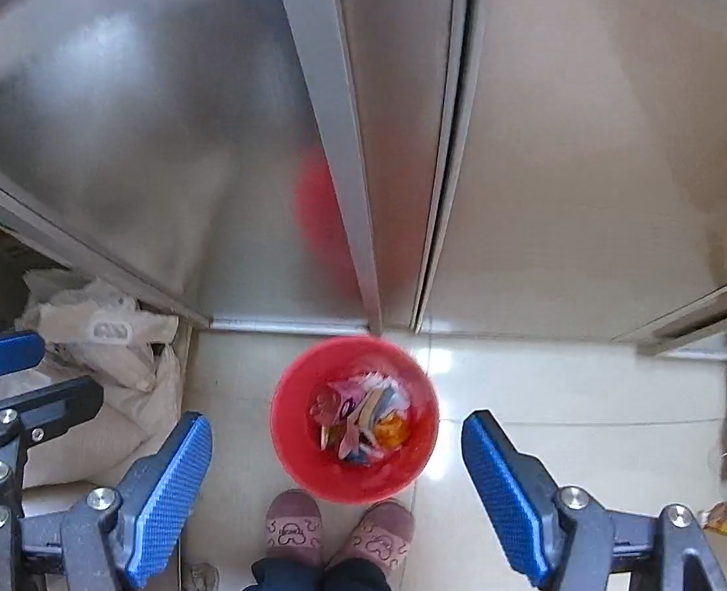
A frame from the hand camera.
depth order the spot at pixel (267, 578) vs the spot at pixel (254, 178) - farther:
The spot at pixel (267, 578).
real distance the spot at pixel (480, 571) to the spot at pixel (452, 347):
0.431 m.
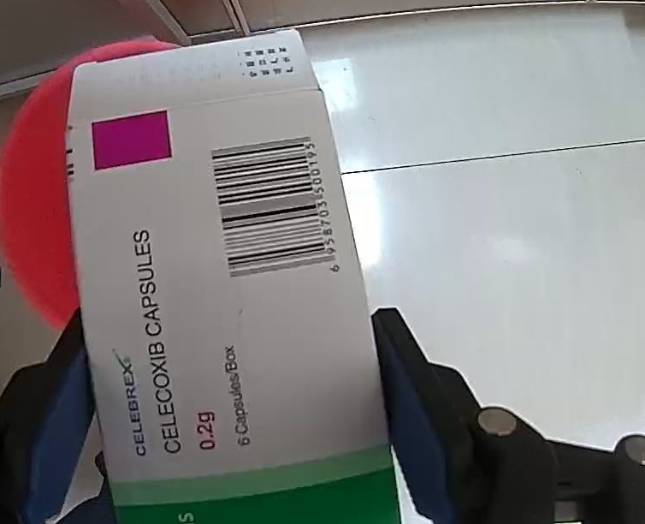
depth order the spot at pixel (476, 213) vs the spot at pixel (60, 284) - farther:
The spot at pixel (476, 213).
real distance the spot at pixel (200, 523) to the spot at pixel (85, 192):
0.064 m.
